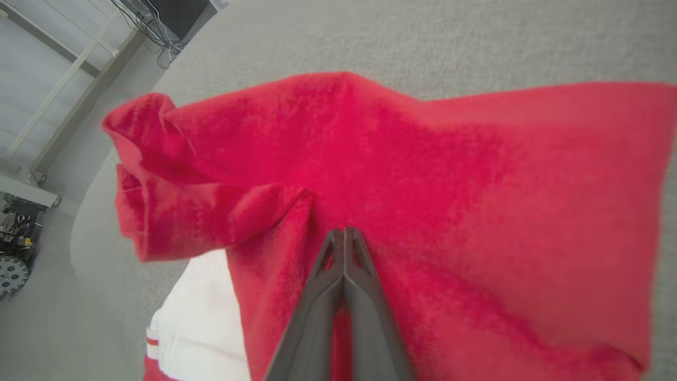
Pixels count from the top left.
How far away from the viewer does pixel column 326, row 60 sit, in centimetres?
Pixel column 326, row 60 sits about 19.0 cm away.
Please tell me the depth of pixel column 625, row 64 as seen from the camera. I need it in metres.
I'd say 0.095 m.
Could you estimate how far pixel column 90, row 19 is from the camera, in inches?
Roughly 72.1 in from the viewpoint.
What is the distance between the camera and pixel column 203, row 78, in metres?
The depth is 0.303 m.
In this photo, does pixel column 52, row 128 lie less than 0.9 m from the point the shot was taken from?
no
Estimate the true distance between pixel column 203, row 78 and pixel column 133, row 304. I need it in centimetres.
That's roughly 25.2 cm.
